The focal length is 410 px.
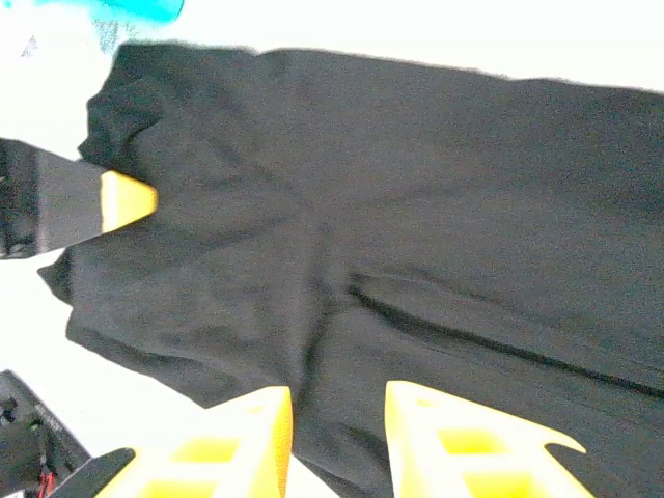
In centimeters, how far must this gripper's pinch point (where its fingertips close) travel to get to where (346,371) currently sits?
16.3

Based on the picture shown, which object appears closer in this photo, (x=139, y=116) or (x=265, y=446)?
(x=265, y=446)

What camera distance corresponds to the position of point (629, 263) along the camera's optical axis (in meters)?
0.185

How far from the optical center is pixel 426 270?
0.750 ft

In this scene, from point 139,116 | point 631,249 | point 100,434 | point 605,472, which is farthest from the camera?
point 100,434

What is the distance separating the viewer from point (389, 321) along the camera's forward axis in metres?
0.238

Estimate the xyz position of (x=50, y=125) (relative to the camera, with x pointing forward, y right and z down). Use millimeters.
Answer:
(413, -292, -128)

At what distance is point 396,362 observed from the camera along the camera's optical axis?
23.6 centimetres

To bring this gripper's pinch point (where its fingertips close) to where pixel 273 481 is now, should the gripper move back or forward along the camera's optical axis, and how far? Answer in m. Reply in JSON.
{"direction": "back", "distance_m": 0.022}

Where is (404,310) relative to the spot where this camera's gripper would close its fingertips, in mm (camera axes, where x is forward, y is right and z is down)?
(141, 40, 0)

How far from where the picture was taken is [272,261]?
0.274 meters

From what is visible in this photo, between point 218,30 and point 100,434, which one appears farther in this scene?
point 100,434

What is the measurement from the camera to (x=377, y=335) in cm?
24.2

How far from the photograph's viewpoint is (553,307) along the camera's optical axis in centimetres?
19.9

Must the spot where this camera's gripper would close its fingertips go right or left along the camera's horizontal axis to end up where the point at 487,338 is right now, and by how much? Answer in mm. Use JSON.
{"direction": "right", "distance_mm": 80}

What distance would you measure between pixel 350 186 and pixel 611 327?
0.156 meters

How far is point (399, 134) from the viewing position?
0.238 meters

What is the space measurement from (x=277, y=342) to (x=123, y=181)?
0.454ft

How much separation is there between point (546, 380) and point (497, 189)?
0.326ft

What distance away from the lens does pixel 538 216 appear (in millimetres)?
202

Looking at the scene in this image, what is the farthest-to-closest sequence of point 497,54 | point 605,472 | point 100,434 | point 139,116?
point 100,434 → point 139,116 → point 497,54 → point 605,472

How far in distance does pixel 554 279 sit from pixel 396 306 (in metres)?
0.083

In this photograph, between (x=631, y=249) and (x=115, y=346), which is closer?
(x=631, y=249)

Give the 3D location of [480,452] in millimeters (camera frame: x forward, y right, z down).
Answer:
(73, 27, 37)

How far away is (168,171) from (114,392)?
0.680 feet

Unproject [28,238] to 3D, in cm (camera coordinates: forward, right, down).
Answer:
(22.1, -16.8, -0.6)

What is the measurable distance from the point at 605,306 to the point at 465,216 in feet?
0.257
